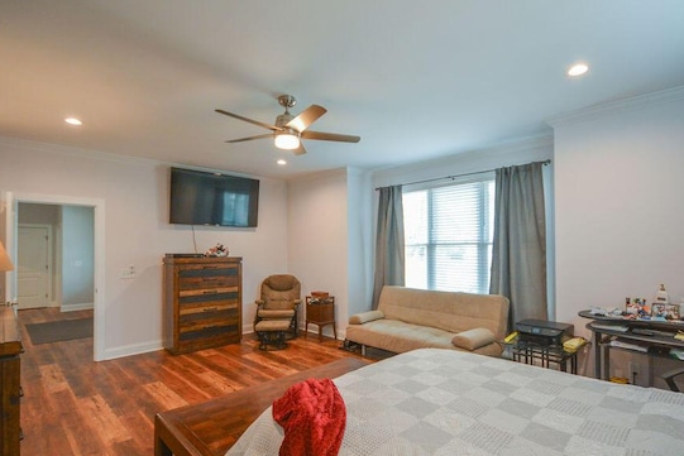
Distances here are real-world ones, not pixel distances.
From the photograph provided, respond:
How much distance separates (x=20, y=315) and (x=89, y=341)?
3527mm

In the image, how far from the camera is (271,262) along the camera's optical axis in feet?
19.8

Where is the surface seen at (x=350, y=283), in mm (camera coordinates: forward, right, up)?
(5160, 148, -869)

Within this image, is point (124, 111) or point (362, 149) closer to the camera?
point (124, 111)

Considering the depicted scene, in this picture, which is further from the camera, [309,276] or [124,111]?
[309,276]

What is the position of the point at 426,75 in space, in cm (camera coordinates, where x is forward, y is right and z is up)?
(243, 61, 109)

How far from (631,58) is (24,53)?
3.87 meters

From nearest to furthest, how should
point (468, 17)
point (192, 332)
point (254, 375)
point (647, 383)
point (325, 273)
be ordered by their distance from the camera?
point (468, 17), point (647, 383), point (254, 375), point (192, 332), point (325, 273)

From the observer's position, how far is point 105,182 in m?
4.54

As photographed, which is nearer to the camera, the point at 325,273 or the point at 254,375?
the point at 254,375

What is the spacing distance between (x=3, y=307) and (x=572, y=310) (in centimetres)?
460

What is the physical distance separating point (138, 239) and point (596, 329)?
17.4 feet

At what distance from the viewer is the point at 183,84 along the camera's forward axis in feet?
8.56

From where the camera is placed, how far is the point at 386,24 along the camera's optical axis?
1897 millimetres

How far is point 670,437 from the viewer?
1.14m

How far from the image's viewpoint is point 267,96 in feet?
9.13

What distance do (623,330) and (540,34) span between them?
220cm

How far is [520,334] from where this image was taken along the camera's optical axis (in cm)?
308

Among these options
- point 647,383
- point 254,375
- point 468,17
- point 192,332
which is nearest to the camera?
point 468,17

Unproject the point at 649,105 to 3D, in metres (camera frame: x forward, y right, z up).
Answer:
(2.67, 2.52, 1.00)

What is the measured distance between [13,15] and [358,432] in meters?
2.70

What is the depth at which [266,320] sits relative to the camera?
16.1 ft

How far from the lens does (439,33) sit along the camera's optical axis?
6.43 ft
